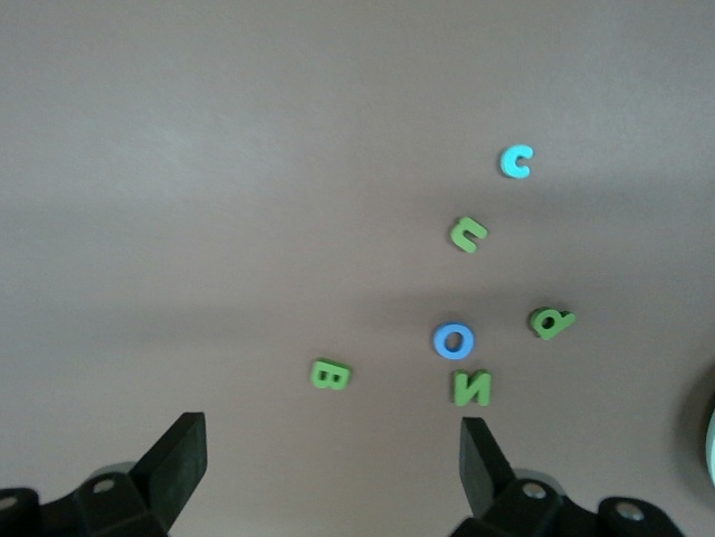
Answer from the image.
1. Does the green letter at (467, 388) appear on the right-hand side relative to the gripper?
Yep
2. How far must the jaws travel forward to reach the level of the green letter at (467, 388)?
0.213 m
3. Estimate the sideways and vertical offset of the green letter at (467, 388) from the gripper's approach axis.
0.104 m right and 0.058 m down
